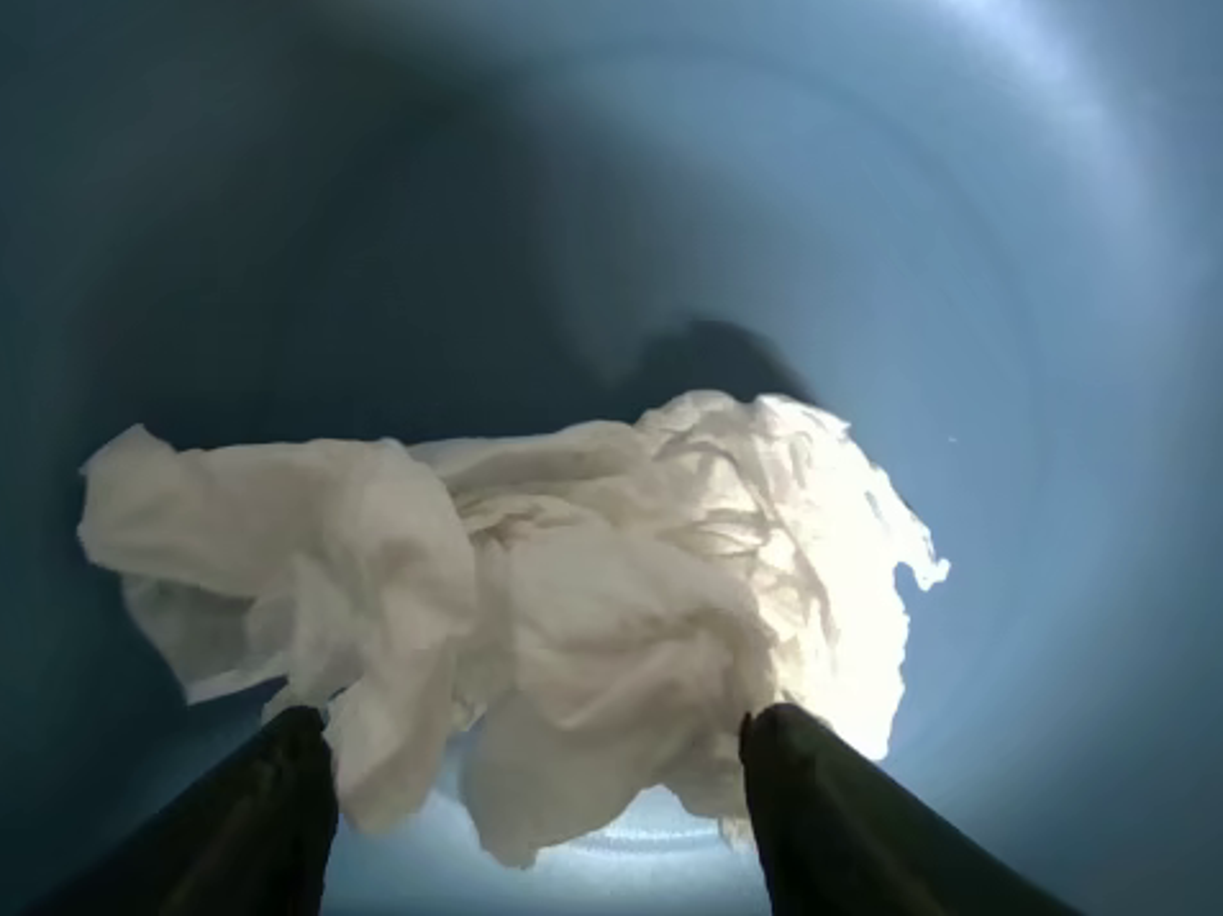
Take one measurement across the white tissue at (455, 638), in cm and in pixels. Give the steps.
Physical span ≈ 9.7 cm
Opposite edges: (164, 656), (902, 612)
Apparent span = sqrt((902 - 164)^2 + (656 - 612)^2) = 739 px
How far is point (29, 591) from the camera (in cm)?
9.8
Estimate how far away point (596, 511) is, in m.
0.103
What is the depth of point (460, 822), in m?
0.116
